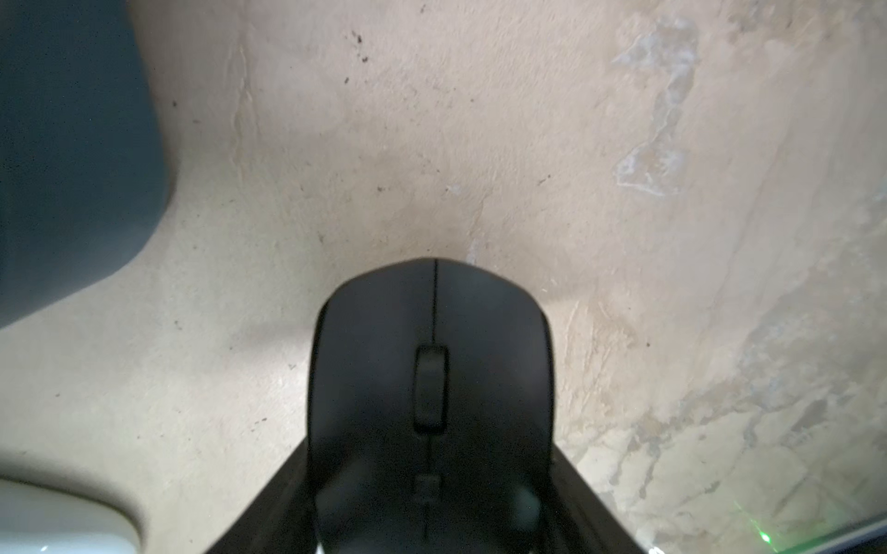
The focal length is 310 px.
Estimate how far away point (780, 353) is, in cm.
14.8
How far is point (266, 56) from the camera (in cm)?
9.0
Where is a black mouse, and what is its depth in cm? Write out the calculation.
Pixel: (463, 479)
Endpoints: (308, 406), (553, 406)
Size in the image = 553 - 308 = 245 px
Physical size ≈ 5.5 cm
Depth = focal length * physical size / size in the image = 310 * 5.5 / 245 = 7.0 cm
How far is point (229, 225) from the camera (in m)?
0.101
